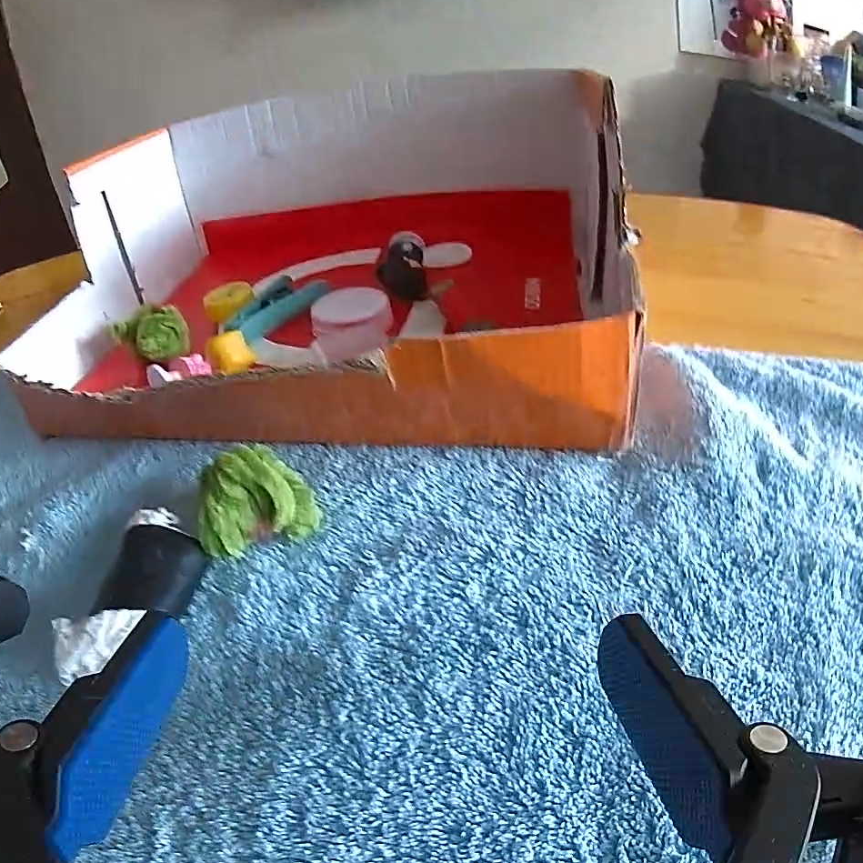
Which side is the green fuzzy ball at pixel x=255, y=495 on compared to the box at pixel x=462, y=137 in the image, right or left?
Left
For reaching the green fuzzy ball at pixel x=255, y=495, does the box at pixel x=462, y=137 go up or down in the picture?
Down
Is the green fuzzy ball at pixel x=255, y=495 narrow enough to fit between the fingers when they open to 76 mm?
Yes
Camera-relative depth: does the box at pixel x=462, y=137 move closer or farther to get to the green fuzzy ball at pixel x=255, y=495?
Closer
